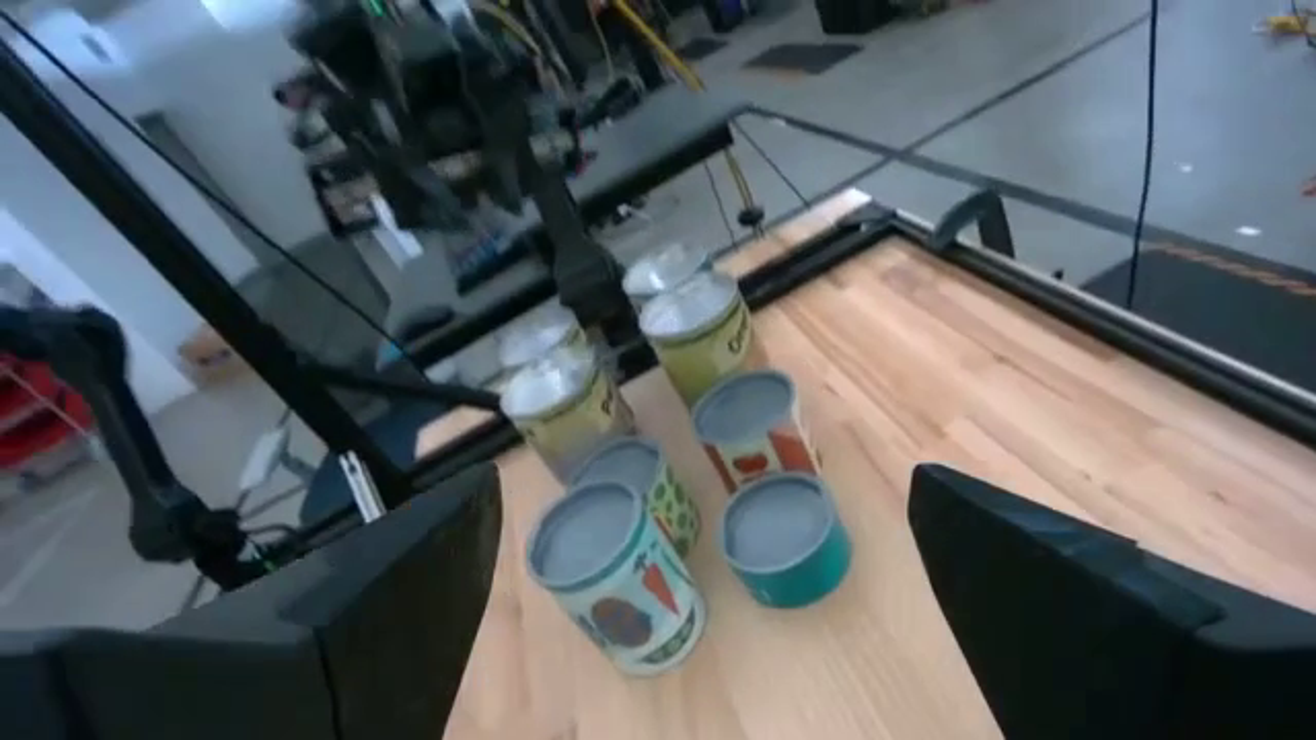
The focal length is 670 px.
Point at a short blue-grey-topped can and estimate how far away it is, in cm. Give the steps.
Location: (784, 531)
Opposite edges: (756, 481), (815, 601)
Span in the image = sqrt((815 - 756)**2 + (601 - 481)**2) = 134 px
Real span ~ 7.0 cm
Depth = focal length * real span / span in the image = 670 * 7.0 / 134 = 35.0 cm
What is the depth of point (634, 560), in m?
0.303
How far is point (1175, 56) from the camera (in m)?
2.633
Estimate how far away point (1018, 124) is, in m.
2.773
